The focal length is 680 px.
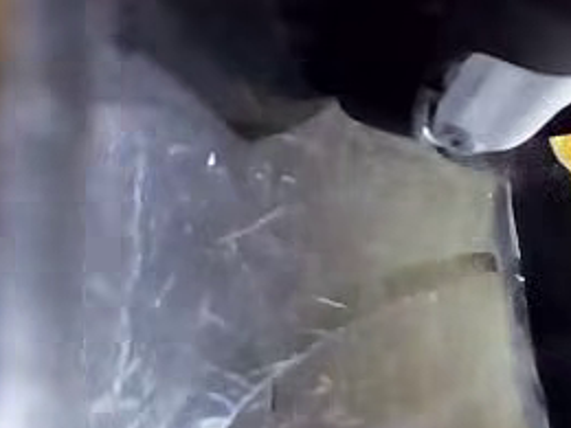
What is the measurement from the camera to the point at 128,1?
8.6cm

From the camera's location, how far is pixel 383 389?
125mm

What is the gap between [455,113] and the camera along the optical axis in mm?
103

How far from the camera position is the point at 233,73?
0.10 m

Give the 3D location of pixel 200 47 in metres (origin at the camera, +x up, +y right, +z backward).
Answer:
(0.024, -0.012, -0.096)

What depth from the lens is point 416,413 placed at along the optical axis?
13.2cm

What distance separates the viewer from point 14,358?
0.08 m

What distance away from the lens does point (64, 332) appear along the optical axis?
9.5cm

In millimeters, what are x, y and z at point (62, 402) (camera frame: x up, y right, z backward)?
(-27, -32, -94)

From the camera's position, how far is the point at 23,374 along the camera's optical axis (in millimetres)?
87

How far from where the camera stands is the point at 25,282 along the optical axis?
0.09 meters
